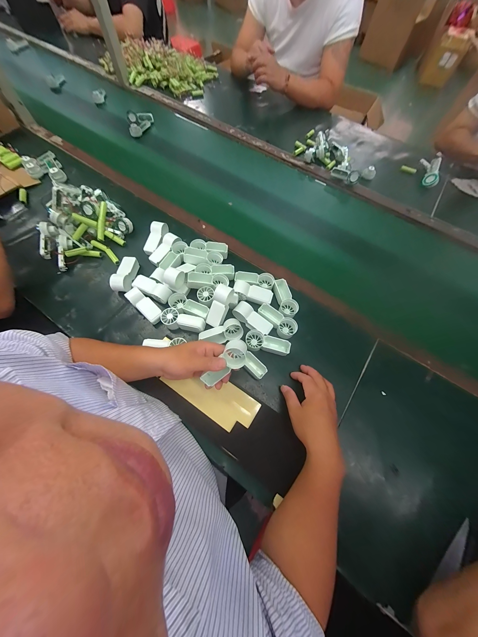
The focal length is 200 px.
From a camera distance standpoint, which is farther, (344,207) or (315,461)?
(344,207)

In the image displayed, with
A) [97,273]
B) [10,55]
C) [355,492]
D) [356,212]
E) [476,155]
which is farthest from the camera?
[10,55]

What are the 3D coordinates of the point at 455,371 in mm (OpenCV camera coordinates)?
(467, 114, 440)

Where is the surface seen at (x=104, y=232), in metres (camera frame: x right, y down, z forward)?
(-0.345, -0.222, 0.526)

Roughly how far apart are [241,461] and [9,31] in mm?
2302

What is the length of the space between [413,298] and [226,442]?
579 millimetres

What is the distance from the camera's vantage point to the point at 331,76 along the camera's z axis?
87.8 cm

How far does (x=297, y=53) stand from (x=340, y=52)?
0.284 metres

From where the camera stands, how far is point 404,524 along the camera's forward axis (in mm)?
340

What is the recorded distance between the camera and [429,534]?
33.2 centimetres

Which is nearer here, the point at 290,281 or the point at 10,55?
the point at 290,281

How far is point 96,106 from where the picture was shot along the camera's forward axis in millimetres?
844

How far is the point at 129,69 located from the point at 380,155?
1.103 meters

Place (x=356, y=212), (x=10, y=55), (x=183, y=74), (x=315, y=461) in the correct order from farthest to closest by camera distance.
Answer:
(x=10, y=55) > (x=183, y=74) > (x=356, y=212) > (x=315, y=461)

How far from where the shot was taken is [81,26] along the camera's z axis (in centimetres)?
112.0

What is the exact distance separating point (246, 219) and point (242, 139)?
0.402 metres

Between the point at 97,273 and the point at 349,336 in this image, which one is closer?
the point at 349,336

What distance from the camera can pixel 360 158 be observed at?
0.815m

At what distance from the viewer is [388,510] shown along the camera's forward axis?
346 millimetres

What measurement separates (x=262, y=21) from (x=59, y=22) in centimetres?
115.4

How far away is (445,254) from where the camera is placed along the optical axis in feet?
1.967

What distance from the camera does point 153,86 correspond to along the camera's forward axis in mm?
882

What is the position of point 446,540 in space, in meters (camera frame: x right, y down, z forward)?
(0.334, 0.358, 0.329)
